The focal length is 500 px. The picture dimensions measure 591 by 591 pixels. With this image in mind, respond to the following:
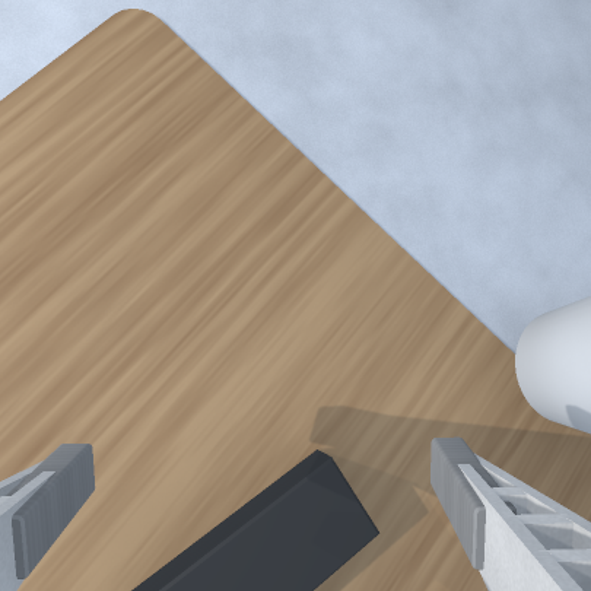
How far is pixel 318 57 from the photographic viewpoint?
235 mm

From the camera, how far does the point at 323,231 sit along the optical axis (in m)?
0.22

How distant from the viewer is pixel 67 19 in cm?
21.0

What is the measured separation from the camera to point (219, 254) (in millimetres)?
209

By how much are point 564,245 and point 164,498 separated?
0.722ft

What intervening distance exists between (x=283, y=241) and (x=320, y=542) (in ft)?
0.39

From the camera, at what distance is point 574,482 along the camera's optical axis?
23.2cm

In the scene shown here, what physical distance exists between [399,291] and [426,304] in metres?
0.01

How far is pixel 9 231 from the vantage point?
0.19 metres

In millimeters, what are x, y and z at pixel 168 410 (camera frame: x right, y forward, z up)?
(-49, 196, -44)

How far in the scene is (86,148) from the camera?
0.20 meters

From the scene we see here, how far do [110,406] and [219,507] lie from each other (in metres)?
0.06

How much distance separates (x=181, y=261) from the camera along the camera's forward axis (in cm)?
20.5

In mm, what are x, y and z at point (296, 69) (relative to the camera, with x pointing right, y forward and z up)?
(1, 232, 105)
